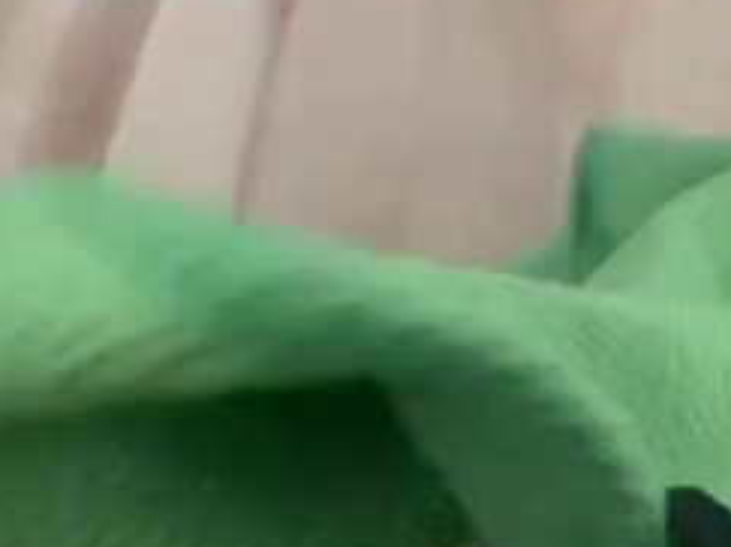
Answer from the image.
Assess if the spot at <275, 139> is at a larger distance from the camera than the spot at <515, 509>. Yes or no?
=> Yes.
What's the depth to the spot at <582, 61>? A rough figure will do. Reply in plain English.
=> The range from the camera to the spot at <582, 61> is 339 millimeters.
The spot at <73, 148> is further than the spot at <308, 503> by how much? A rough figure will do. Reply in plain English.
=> The spot at <73, 148> is more remote from the camera than the spot at <308, 503> by 217 millimeters.
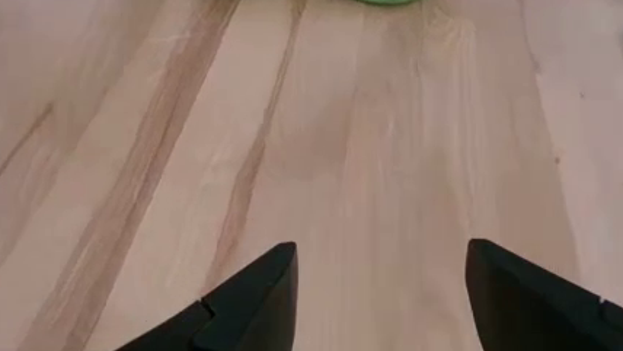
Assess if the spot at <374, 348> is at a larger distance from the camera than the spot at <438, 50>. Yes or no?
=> No.
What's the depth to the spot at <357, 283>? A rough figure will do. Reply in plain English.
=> The range from the camera to the spot at <357, 283> is 227 millimeters.
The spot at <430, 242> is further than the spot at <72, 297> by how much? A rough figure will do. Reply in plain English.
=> The spot at <430, 242> is more remote from the camera than the spot at <72, 297> by 47 millimeters.
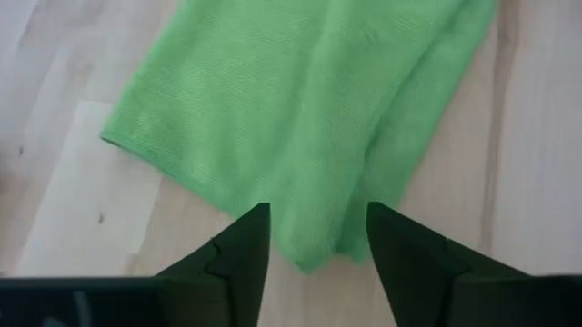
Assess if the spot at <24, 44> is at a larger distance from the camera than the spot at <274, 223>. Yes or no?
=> Yes.
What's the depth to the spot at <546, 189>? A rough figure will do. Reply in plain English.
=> The range from the camera to the spot at <546, 189> is 143 millimeters.
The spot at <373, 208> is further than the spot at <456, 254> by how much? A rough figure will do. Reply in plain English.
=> The spot at <373, 208> is more remote from the camera than the spot at <456, 254> by 35 millimeters.
